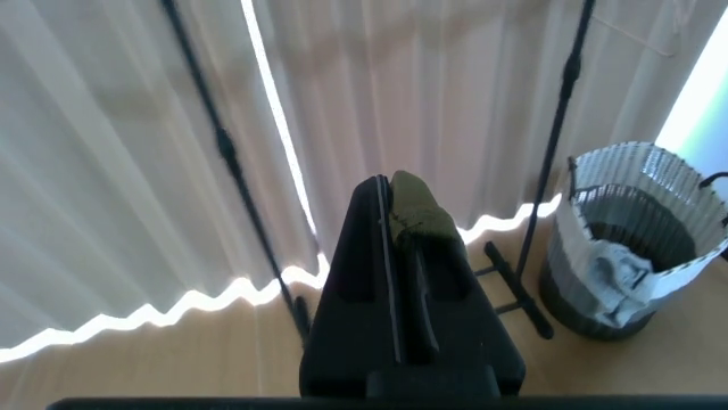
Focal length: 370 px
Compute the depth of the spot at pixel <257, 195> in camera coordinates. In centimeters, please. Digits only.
116.7
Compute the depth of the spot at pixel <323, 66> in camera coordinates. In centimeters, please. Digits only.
93.0
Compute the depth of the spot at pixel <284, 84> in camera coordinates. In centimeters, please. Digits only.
92.0
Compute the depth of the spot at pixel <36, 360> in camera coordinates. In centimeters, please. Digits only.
131.6
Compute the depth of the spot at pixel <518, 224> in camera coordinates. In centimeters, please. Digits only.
148.3
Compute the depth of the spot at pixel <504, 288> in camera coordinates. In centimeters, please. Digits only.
129.5
